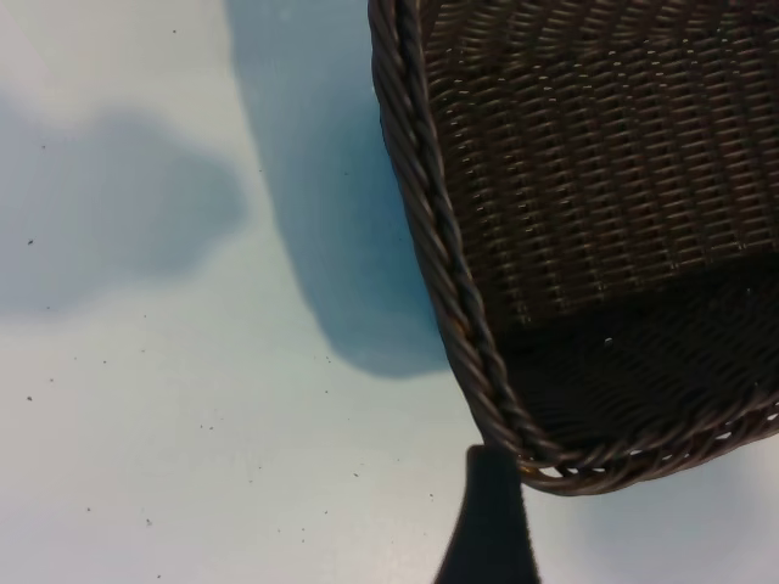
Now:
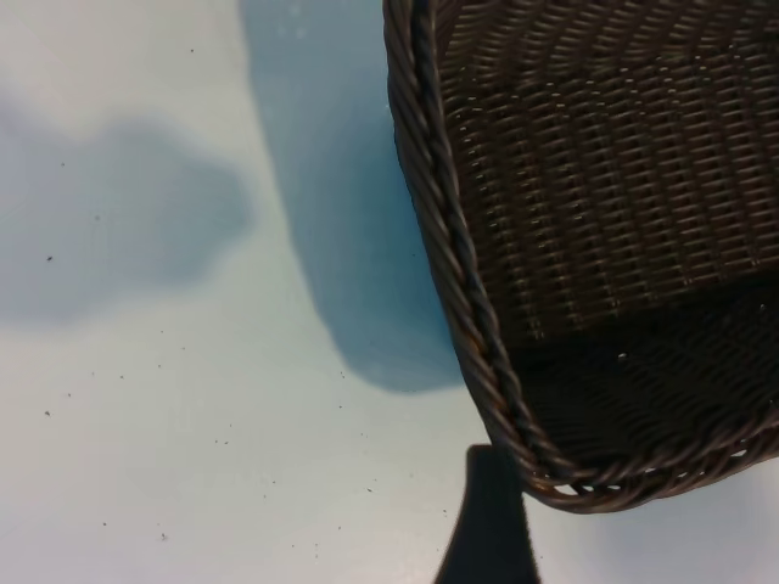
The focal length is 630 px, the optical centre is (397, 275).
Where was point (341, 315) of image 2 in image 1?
[327, 300]
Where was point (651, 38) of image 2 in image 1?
[639, 20]
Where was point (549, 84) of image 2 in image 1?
[536, 67]
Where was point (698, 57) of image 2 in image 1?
[685, 41]
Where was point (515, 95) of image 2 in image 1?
[502, 78]
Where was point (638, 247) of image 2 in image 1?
[625, 231]
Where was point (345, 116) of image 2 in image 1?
[330, 98]
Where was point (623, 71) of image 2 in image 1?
[611, 54]
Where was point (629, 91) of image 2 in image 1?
[617, 75]
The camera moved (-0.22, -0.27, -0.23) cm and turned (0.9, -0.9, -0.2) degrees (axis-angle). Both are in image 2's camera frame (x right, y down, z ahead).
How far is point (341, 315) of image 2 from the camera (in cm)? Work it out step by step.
Match in image 1: (327, 300)
Lens distortion: small
With the camera's turn undone = (327, 300) rotated by (-0.9, 0.9, 0.2) degrees = (337, 310)
Parallax in y = 310 - 315 = -5 px, too small to triangulate
Depth ≈ 31.5 cm
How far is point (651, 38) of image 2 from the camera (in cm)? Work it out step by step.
Match in image 1: (639, 20)
Lens distortion: small
With the camera's turn undone = (639, 20) rotated by (-0.9, 0.9, 0.2) degrees = (650, 31)
Parallax in y = 31 - 38 = -7 px, too small to triangulate
Depth ≈ 33.8 cm
